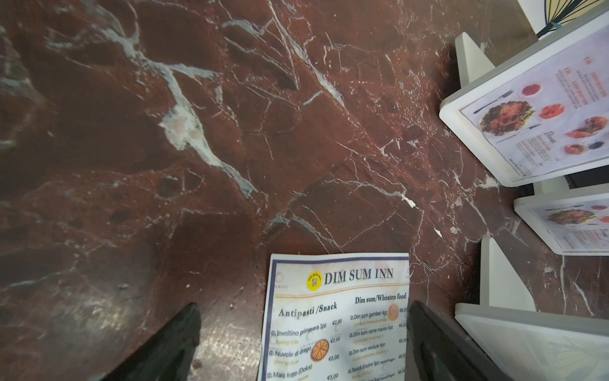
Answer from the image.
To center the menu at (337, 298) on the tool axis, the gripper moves 2.6 cm to the right and 5.7 cm down.
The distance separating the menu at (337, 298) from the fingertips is 8.0 cm.
